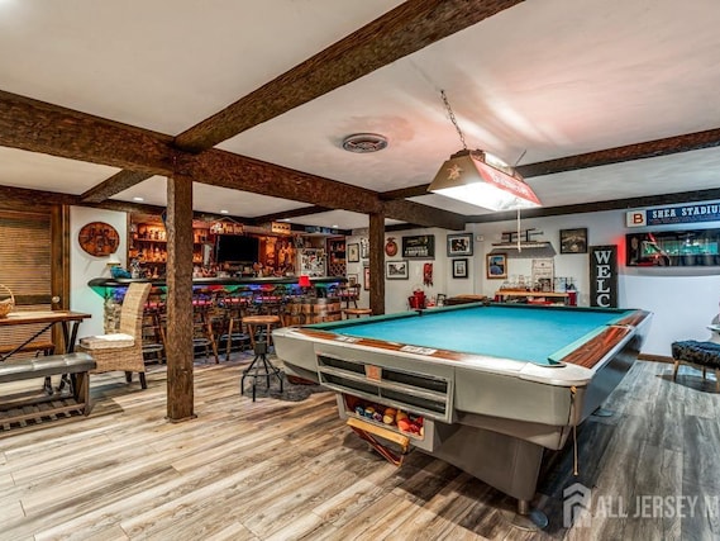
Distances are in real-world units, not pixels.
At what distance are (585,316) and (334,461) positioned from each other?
2.87 meters

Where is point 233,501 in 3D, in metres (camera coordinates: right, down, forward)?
(-0.72, 1.31, 2.15)

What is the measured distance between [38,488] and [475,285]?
719 cm

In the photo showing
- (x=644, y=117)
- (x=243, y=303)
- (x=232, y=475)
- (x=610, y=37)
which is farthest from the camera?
(x=243, y=303)

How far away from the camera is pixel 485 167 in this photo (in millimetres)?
2701

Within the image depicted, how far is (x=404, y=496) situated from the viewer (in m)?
2.21

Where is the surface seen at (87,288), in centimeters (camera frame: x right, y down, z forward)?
(-412, 27, 567)

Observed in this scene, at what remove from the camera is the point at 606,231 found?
21.0 ft

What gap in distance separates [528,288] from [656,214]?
7.32 ft

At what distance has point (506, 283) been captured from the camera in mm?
7514

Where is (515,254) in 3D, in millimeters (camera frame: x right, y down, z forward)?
(3015, -320, 7399)

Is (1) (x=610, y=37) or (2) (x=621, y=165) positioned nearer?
(1) (x=610, y=37)

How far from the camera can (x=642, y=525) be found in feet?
6.48

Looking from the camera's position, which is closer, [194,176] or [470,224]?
[194,176]

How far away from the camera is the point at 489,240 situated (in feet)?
25.6

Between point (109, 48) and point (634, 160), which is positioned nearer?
point (109, 48)

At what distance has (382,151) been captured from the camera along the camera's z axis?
12.1ft

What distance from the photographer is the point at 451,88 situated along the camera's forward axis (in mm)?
2425

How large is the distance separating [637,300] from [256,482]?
6395 mm

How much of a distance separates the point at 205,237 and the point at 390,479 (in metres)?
7.10

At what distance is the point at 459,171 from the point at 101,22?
217 centimetres

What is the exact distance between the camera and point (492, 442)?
200cm

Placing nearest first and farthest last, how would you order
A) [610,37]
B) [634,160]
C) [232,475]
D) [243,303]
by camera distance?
1. [610,37]
2. [232,475]
3. [634,160]
4. [243,303]
